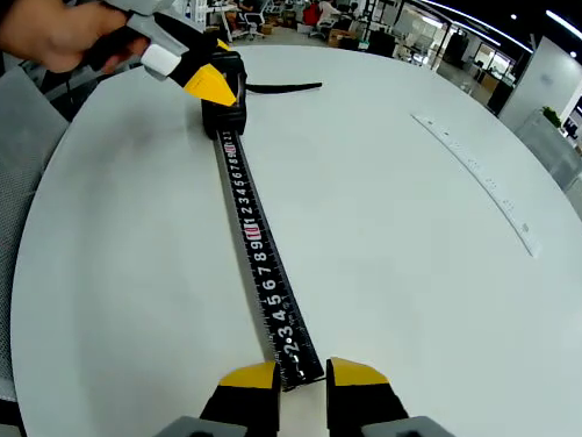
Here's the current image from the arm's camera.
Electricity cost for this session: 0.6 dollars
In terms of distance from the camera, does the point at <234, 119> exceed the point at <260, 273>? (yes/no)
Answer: Yes
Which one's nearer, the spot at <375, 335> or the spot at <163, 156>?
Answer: The spot at <375, 335>
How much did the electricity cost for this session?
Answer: 0.6 dollars
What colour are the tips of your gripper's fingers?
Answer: Yellow and black
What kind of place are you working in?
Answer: It looks like an open office or workshop with chairs and boxes in the background.
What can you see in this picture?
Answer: A tape measure is pulled out across a table towards my gripper, while a hand holds another yellow-tipped gripper over its case and a white ruler-like strip lies to the right.
